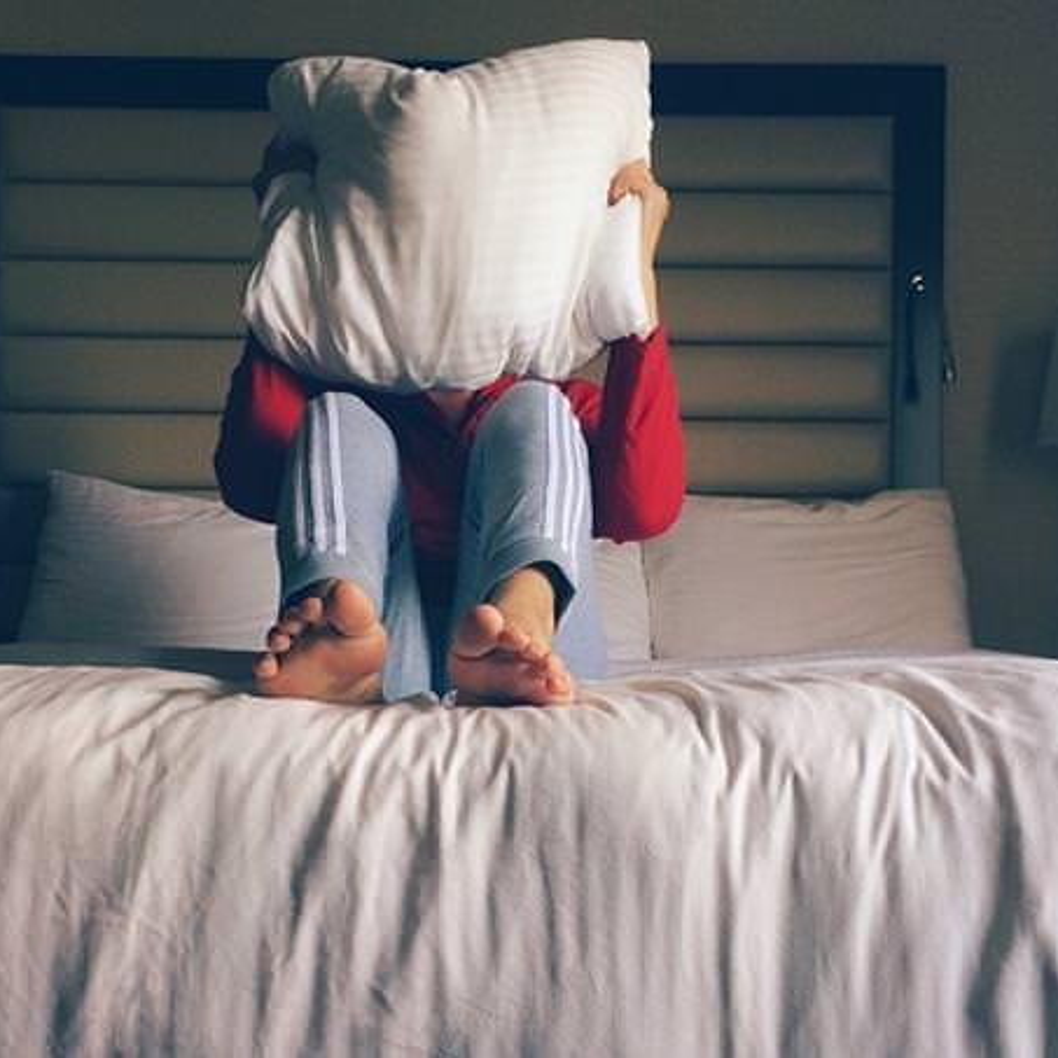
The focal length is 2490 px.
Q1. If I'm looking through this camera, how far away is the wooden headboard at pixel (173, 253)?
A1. around 438 centimeters

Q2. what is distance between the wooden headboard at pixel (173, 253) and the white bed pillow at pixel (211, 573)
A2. around 71 centimeters

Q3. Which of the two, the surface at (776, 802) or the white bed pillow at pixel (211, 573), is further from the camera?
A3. the white bed pillow at pixel (211, 573)

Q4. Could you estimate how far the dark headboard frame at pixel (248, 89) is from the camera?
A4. around 436 centimeters

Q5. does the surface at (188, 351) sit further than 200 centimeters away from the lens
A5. yes

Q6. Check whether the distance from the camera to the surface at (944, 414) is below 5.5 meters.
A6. yes

